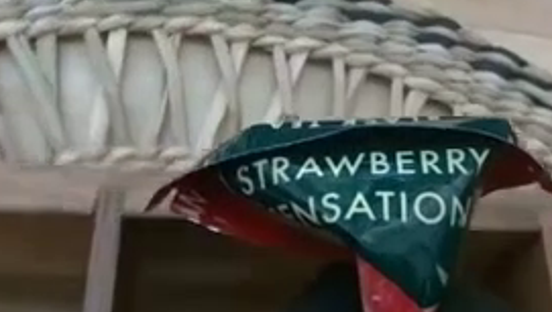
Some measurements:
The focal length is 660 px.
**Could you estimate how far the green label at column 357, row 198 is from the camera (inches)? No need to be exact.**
3 inches, roughly.

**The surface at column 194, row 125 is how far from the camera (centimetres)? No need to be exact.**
Estimated at 17 centimetres.

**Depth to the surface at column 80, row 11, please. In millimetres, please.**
The surface at column 80, row 11 sits about 185 millimetres away.

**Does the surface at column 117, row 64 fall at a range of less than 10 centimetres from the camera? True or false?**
false

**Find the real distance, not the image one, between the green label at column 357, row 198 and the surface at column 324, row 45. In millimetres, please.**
Around 109 millimetres.

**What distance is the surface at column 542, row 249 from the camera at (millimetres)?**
It's about 116 millimetres away.

